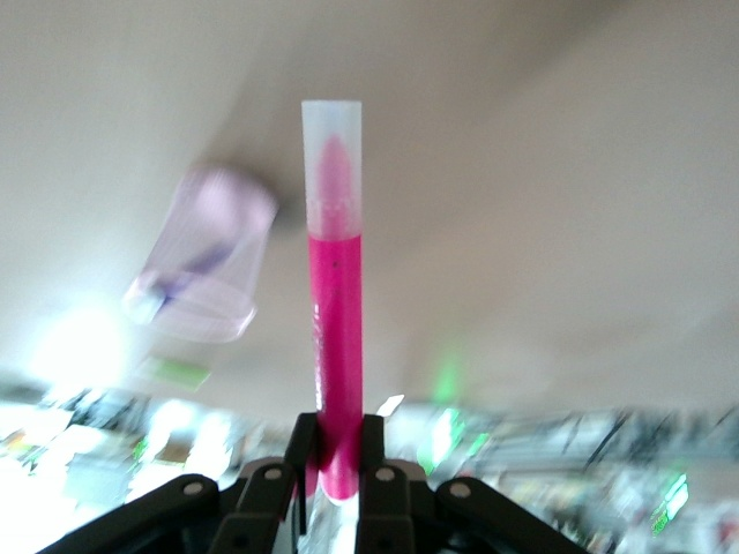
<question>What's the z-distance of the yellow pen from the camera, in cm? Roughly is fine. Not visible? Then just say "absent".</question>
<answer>absent</answer>
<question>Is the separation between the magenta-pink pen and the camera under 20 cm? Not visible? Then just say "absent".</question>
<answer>Yes.</answer>
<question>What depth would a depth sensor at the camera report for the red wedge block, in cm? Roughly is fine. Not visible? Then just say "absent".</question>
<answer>absent</answer>
